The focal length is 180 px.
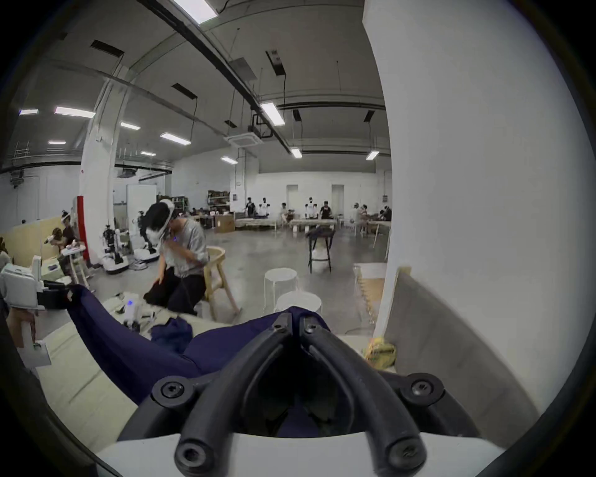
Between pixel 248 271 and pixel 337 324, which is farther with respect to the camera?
pixel 248 271

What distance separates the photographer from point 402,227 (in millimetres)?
892

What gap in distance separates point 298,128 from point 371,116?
350.2 centimetres

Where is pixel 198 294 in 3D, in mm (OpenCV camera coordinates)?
(-740, 414, 1145)

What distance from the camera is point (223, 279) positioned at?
148.7 cm

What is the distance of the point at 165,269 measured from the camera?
1.205 meters

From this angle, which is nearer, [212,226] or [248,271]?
[248,271]

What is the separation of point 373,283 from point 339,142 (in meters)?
8.194

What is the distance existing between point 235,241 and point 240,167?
190.85 inches

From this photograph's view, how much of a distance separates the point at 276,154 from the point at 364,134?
4715 millimetres

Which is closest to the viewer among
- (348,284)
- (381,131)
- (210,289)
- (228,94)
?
(210,289)

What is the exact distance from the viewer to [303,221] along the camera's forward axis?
24.428 feet

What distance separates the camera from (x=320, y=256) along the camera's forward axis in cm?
294.5

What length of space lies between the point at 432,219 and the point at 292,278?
125.7cm

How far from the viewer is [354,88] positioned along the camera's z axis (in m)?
4.375

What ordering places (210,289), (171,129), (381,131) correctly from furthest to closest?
1. (381,131)
2. (171,129)
3. (210,289)

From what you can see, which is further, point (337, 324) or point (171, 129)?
point (171, 129)

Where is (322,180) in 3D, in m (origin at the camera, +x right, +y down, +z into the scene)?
(1.161, -2.780, 8.030)

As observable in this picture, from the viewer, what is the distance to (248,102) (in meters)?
3.185

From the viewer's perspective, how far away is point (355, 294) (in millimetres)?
2180

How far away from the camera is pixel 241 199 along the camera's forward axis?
8518 millimetres

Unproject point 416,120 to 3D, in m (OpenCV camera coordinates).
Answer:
(0.563, -0.566, 0.590)

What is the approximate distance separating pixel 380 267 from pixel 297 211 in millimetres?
5833
